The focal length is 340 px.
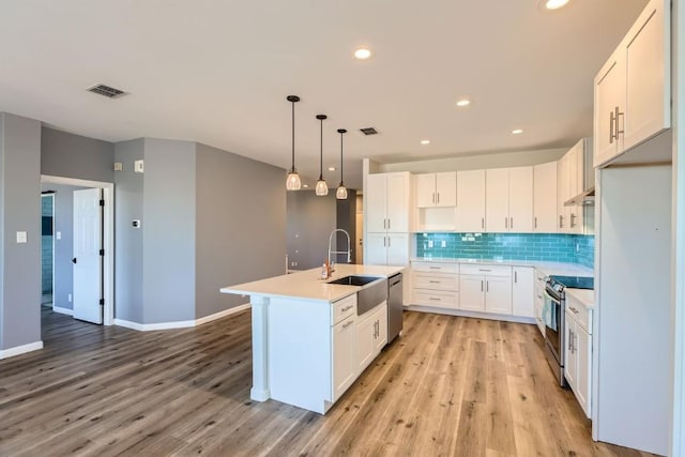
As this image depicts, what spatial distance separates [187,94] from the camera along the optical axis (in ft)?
10.2

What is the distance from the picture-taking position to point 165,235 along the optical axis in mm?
4668

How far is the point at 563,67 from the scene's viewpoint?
2.62 metres

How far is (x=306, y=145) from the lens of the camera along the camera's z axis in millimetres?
4918

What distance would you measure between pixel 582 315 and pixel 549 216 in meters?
2.89

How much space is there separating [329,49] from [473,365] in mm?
3212

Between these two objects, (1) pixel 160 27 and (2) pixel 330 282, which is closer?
(1) pixel 160 27

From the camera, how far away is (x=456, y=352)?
12.5 feet

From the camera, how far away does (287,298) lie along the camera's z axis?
8.54ft

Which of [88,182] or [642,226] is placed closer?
[642,226]

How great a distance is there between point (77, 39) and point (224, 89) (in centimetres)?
104

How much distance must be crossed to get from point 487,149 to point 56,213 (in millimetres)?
6999

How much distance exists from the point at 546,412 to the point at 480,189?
345 cm

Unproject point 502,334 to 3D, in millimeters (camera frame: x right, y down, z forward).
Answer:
(2124, 1406, 4449)

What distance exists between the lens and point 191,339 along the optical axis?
13.9 feet

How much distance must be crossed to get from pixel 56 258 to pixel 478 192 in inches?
274

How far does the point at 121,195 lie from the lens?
481 centimetres

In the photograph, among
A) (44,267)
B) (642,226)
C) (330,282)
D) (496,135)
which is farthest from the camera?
(44,267)

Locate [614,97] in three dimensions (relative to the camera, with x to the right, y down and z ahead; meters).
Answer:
(1.49, -0.71, 1.83)

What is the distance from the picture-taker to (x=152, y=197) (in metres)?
4.62

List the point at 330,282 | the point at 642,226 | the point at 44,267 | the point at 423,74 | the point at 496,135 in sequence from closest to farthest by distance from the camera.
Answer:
the point at 642,226
the point at 423,74
the point at 330,282
the point at 496,135
the point at 44,267

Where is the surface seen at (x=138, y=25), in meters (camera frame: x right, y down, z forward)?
(-1.24, -1.24, 2.04)

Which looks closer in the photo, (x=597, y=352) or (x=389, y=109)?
(x=597, y=352)
